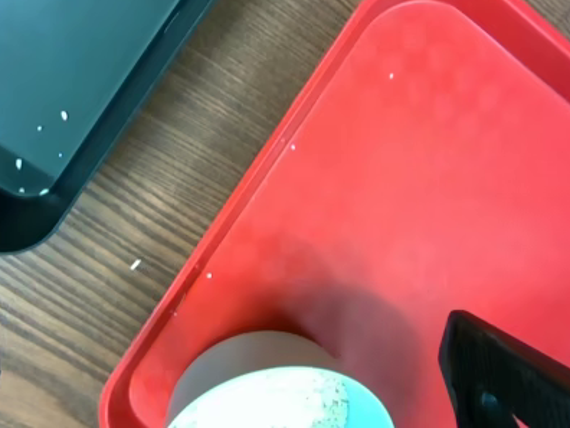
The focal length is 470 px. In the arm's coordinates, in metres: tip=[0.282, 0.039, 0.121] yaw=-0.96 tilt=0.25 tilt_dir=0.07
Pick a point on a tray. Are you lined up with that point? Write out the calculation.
Tray: at (461, 182)
Where the gripper would land: (182, 174)
Offset right in the picture ≈ 0.144 m
Offset up in the picture ≈ -0.008 m
Picture right, in the arm's axes = (cos(yaw), sin(yaw)) = (cos(-0.96), sin(-0.96)) = (0.574, -0.819)
Picture up, in the arm's axes = (-sin(yaw), cos(yaw)) = (0.819, 0.574)
Move = offset right × picture right + offset up × picture up = 0.144 × (0.574, -0.819) + (-0.008) × (0.819, 0.574) = (0.076, -0.123) m
Target = tip + move = (0.282, 0.039) + (0.076, -0.123) = (0.358, -0.084) m
Distance to move = √(0.076² + (-0.123)²) = 0.145 m
Lined up (within 0.02 m)? 0.145 ≥ 0.02, so no
